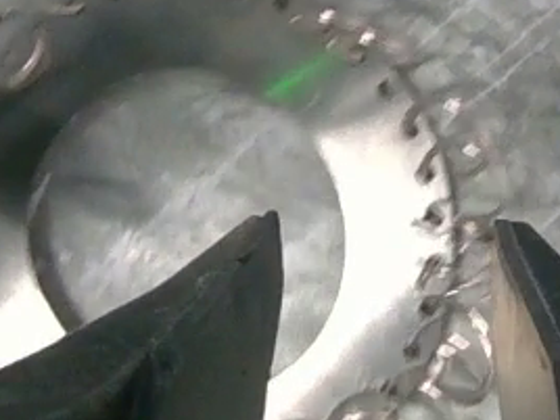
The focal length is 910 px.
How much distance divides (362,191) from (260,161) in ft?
0.091

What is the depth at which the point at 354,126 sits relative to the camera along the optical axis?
0.228 meters

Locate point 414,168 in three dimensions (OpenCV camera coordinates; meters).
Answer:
(0.034, -0.011, 0.225)

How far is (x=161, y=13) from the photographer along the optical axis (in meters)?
0.239

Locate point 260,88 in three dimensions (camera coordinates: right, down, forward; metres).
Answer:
(-0.004, -0.031, 0.234)

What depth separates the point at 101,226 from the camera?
0.833ft

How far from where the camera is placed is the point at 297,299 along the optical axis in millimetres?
240

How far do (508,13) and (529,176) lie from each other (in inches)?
1.59

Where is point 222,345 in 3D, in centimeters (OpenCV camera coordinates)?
(-0.6, 1.5, 10.4)

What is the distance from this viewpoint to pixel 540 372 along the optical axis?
8.4cm

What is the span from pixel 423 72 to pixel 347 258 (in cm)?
5.1

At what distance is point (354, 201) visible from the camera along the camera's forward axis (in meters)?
0.231

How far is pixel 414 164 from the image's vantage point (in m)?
0.225

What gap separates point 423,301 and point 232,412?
0.127 metres

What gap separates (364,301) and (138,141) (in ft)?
0.239

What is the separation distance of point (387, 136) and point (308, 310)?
5.0 cm

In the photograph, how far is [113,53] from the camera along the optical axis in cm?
24.5

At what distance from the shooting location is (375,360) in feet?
0.775
